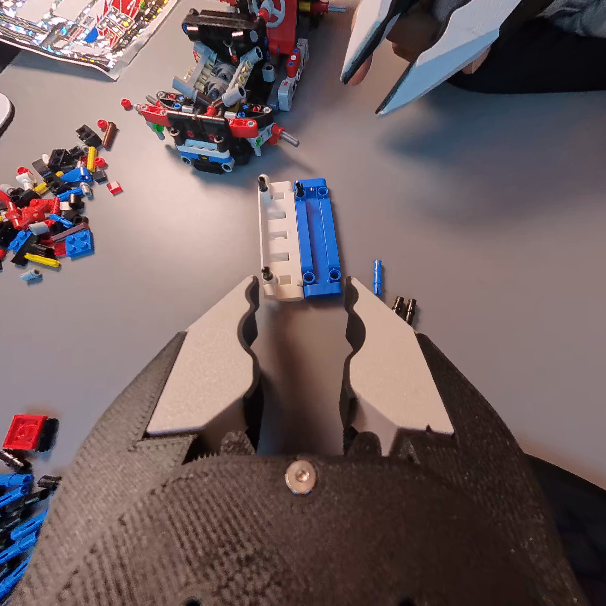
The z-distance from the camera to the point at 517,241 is 169 mm.
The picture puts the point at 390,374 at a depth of 77 mm.
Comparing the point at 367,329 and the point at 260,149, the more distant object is the point at 260,149.
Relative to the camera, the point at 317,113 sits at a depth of 213 mm.
